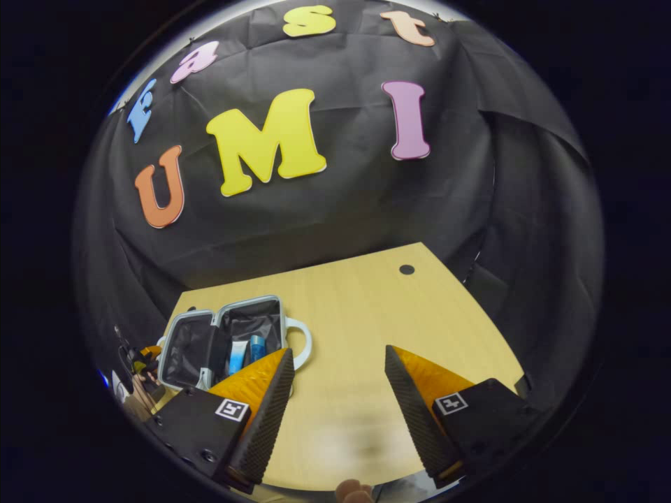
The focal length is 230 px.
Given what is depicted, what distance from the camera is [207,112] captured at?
476 mm

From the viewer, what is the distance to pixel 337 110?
0.530 meters

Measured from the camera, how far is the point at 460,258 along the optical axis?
36.48 inches

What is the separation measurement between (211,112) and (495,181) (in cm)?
114.7

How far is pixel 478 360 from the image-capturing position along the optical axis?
0.378 meters

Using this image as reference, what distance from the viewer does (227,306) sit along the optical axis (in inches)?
23.07

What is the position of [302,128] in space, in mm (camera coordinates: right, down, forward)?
(-98, -412, 553)

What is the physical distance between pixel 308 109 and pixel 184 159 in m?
0.449

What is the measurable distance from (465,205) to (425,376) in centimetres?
89.6

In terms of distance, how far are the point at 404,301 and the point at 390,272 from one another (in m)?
0.155

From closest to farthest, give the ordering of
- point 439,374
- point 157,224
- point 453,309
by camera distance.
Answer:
point 439,374 < point 453,309 < point 157,224

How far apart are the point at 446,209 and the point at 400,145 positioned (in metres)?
0.349

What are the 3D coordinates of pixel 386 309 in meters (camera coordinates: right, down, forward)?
(0.144, 0.186, 0.586)

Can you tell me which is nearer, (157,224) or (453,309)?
(453,309)

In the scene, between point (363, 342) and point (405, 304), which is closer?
point (363, 342)

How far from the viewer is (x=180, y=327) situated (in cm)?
55.1

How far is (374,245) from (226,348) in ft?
2.083

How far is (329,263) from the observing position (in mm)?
824

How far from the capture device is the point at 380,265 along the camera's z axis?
76.8 centimetres

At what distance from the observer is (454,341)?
1.477ft

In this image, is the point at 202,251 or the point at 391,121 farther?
the point at 202,251

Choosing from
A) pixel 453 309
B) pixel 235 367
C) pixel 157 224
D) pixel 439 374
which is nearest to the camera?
pixel 439 374

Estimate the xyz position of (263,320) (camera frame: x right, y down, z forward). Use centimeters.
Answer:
(-20.5, 22.2, 57.6)
